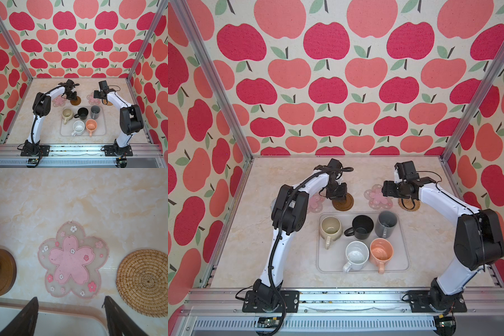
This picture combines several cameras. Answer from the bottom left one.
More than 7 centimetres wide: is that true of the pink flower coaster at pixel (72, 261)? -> yep
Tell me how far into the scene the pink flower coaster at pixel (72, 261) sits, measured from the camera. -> The pink flower coaster at pixel (72, 261) appears at a camera distance of 20.1 centimetres.
